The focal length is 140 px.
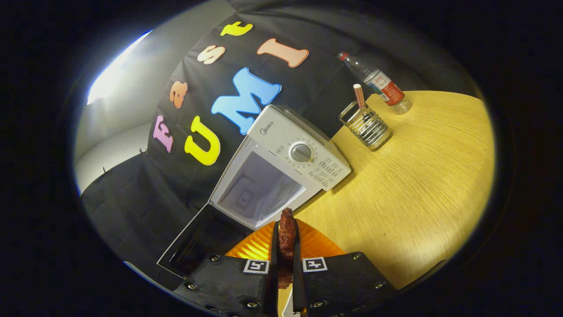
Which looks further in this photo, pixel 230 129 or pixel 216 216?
pixel 230 129

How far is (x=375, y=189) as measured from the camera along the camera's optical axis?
0.22 metres

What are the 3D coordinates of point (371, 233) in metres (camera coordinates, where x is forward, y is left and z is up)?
(0.165, -0.129, -0.119)

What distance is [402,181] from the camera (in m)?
0.18

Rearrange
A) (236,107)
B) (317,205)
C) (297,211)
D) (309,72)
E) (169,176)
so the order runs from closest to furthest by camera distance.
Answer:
1. (317,205)
2. (297,211)
3. (309,72)
4. (236,107)
5. (169,176)

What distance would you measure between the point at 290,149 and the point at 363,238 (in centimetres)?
22.3

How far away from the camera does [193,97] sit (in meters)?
0.70

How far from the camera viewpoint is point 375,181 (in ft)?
0.77

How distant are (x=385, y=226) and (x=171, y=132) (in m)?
1.29

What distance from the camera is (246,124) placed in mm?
719

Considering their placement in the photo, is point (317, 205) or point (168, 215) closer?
point (317, 205)

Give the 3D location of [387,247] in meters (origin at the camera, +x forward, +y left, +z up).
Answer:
(0.123, -0.135, -0.126)

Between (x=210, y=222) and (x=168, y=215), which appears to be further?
(x=168, y=215)

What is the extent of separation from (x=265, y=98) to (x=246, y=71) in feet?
0.75

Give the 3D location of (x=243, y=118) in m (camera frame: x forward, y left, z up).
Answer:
(0.709, 0.230, 0.278)

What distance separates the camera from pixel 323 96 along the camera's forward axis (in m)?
0.60

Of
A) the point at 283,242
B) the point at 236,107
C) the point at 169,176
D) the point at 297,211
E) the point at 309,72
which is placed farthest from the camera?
the point at 169,176

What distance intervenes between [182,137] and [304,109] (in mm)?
848

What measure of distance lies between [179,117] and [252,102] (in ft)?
1.98

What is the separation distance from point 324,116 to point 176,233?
1.32 metres

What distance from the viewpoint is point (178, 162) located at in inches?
35.69

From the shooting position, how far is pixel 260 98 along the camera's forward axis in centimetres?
65.5

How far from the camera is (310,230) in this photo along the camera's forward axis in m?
0.12
